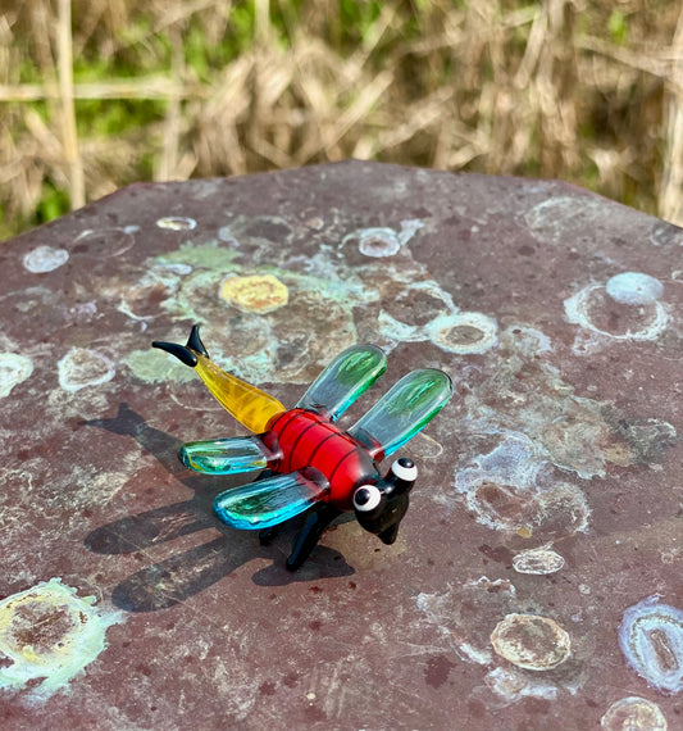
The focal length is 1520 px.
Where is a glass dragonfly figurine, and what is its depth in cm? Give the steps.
Position in the image: (314, 446)
Edge pixels: (181, 452), (447, 400)
Size in pixels = sqrt((447 - 181)**2 + (452 - 400)**2) = 271 px
Physical size ~ 4.8 cm
Depth = focal length * physical size / size in pixels = 1520 * 4.8 / 271 = 26.9 cm
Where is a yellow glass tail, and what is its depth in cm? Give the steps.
Position in the image: (238, 396)
Edge pixels: (196, 364), (269, 421)
Size in pixels = sqrt((269 - 196)**2 + (421 - 364)**2) = 93 px
Physical size ~ 1.7 cm
Depth = focal length * physical size / size in pixels = 1520 * 1.7 / 93 = 27.8 cm
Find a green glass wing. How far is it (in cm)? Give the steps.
Position in the image: (403, 412)
Edge pixels: (364, 445), (445, 375)
Size in pixels = sqrt((445 - 364)**2 + (445 - 375)**2) = 107 px
Physical size ~ 1.9 cm
Depth = focal length * physical size / size in pixels = 1520 * 1.9 / 107 = 27.0 cm
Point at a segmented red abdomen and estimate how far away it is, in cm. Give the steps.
Position in the image: (322, 453)
Edge pixels: (276, 417), (358, 481)
Size in pixels = sqrt((358 - 276)**2 + (481 - 417)**2) = 104 px
Physical size ~ 1.8 cm
Depth = focal length * physical size / size in pixels = 1520 * 1.8 / 104 = 26.3 cm
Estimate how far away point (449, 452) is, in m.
0.29
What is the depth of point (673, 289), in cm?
33.3
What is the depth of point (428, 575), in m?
0.27
